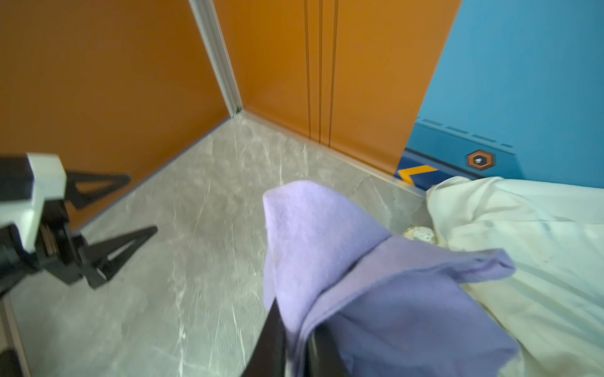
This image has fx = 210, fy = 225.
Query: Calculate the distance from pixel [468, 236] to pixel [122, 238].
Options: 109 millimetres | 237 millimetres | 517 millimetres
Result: 517 millimetres
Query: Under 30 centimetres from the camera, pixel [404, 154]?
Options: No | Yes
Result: No
